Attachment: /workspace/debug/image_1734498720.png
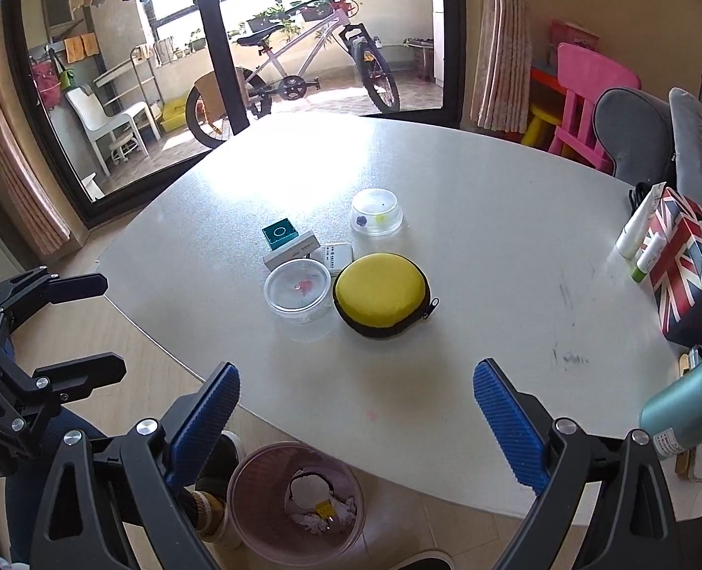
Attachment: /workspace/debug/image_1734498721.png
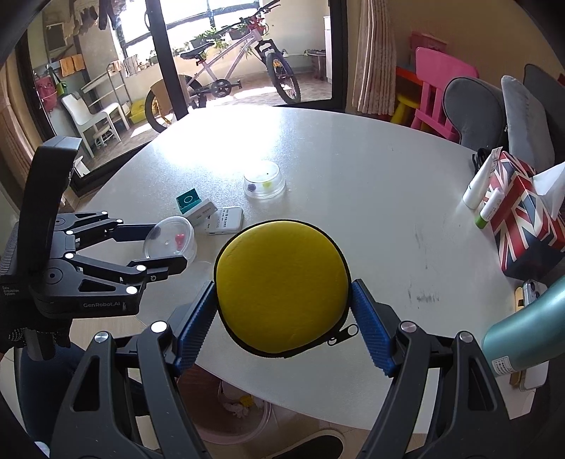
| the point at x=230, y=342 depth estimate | 17.9 cm |
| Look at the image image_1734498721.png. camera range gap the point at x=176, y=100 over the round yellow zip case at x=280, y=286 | 95.7 cm |
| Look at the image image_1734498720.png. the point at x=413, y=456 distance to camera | 18.3 cm |
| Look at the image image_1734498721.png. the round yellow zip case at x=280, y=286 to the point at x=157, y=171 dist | 40.0 cm |
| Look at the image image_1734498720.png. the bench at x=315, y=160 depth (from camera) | 44.6 cm |
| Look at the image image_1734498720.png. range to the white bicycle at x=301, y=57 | 128.4 cm |
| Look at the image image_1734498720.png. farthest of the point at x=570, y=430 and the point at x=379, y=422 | the point at x=379, y=422 |
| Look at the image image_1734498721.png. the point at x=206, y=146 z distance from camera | 40.8 cm |
